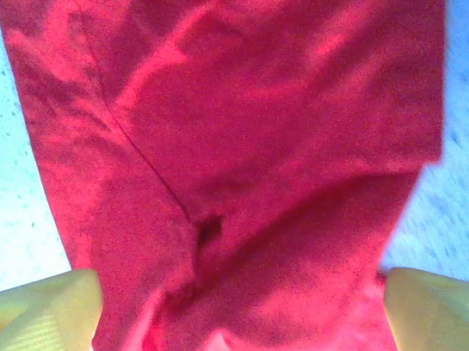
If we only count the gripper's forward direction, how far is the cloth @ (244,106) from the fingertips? ~0.111 meters
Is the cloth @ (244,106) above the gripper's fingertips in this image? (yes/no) yes
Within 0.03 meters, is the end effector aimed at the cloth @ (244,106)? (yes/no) yes
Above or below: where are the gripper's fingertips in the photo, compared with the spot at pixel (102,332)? above
